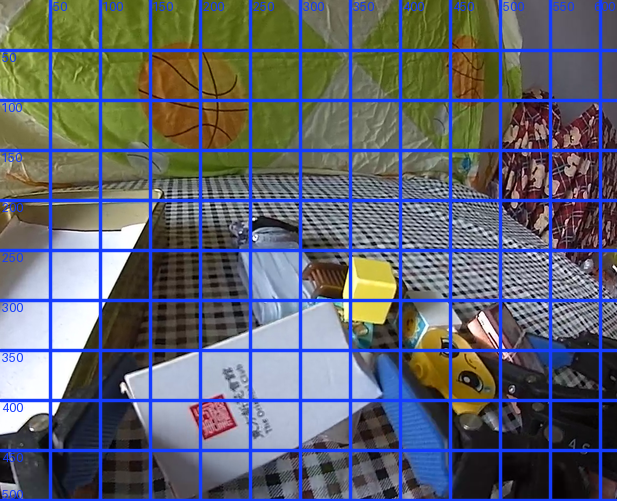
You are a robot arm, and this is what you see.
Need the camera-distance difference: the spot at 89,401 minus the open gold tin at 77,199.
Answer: -20.2 cm
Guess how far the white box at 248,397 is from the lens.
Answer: 8.8 cm
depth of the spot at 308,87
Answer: 46.0 cm
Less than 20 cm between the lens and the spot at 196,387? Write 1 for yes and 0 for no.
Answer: 1
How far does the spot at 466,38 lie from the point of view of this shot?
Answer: 53.0 cm
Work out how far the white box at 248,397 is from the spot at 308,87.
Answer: 47.4 cm
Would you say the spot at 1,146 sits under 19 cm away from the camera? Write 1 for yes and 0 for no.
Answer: 0
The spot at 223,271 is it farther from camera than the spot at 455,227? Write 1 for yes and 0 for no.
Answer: 0
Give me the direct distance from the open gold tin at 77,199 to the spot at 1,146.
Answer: 22.3 cm
